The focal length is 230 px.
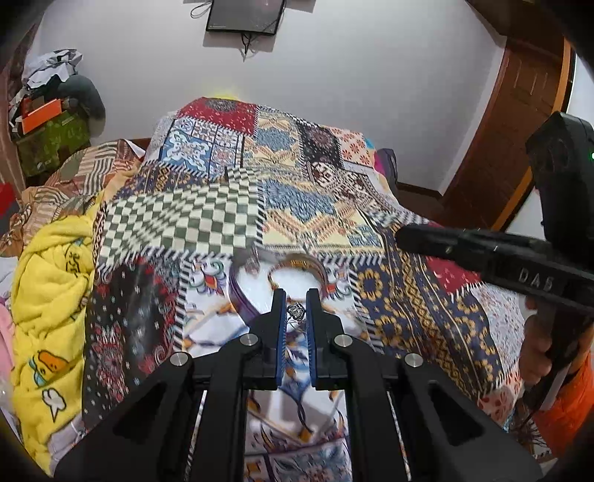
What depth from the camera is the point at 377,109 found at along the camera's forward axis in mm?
1347

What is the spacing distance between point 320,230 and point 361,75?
1.404m

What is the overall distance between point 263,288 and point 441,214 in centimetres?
215.1

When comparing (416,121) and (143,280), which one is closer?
(143,280)

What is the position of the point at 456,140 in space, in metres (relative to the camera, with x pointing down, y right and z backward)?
(-0.913, 1.465, -1.590)

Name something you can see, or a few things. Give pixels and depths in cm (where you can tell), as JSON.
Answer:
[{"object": "small silver jewel", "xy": [296, 312]}, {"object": "yellow blanket", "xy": [48, 297]}, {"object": "shallow white jewelry dish", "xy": [260, 297], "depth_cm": 20.7}, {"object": "gold bangle", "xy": [297, 265]}, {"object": "wooden door", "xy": [520, 122]}]

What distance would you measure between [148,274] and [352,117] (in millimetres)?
1557

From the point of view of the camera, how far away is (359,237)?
1.019 feet

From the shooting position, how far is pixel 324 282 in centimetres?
24.0

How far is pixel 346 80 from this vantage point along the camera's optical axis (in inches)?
46.30

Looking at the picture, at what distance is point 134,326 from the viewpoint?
17.3 centimetres

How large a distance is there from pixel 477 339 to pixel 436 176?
2.147 m

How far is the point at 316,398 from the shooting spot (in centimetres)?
15.7

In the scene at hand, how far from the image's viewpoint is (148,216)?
27.2 centimetres

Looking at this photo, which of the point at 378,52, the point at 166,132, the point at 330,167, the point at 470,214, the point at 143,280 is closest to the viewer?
the point at 143,280

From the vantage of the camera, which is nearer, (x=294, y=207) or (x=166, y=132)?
(x=294, y=207)

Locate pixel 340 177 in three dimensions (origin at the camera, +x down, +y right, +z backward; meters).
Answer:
(-0.175, 0.123, -0.630)

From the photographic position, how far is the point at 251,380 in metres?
0.064
